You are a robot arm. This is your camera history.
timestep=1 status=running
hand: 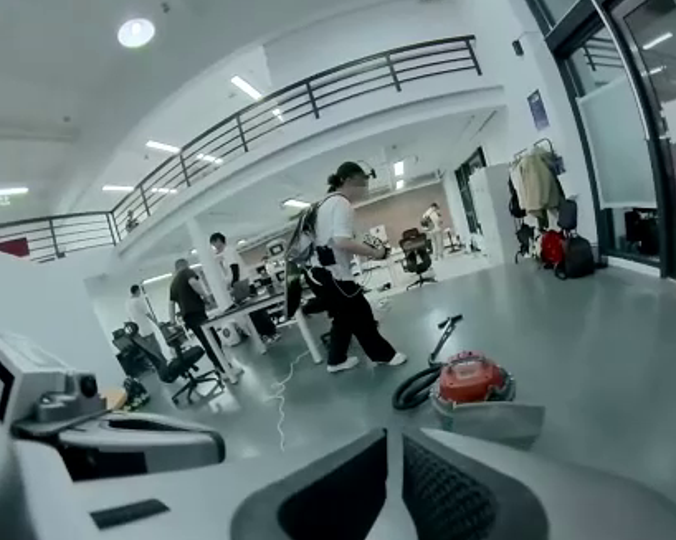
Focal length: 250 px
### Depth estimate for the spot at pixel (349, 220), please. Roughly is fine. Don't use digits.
One hundred sixty-eight centimetres

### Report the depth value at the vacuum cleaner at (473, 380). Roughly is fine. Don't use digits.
Sixty-eight centimetres

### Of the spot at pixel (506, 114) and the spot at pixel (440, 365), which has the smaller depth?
The spot at pixel (440, 365)

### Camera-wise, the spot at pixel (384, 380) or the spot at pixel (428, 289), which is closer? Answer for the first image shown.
The spot at pixel (384, 380)

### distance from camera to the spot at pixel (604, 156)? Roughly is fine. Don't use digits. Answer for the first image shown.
One hundred sixty-four centimetres

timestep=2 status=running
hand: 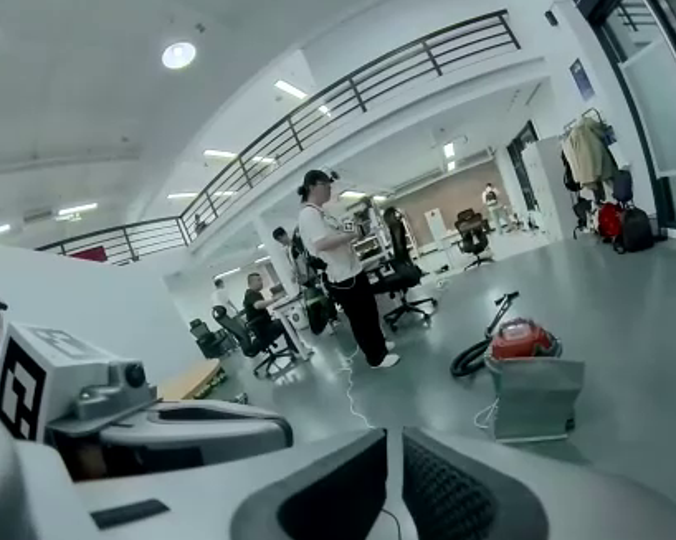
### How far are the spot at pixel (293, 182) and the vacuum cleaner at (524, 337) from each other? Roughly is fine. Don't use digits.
Four hundred thirty-three centimetres

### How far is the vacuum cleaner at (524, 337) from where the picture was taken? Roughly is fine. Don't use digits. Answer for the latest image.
Seventy-three centimetres

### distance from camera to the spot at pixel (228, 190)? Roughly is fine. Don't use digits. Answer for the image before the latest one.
Four hundred six centimetres

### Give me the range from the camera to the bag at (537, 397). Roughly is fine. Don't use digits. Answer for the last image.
Sixty-two centimetres

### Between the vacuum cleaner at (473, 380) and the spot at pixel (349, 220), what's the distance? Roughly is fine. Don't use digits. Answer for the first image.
One hundred twenty-six centimetres

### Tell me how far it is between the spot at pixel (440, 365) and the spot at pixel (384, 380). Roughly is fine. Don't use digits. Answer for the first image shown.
Forty-two centimetres

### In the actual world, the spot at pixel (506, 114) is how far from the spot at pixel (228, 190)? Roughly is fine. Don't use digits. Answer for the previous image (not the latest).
Four hundred forty-eight centimetres

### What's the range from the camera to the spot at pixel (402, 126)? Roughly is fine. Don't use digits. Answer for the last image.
Three hundred forty-five centimetres

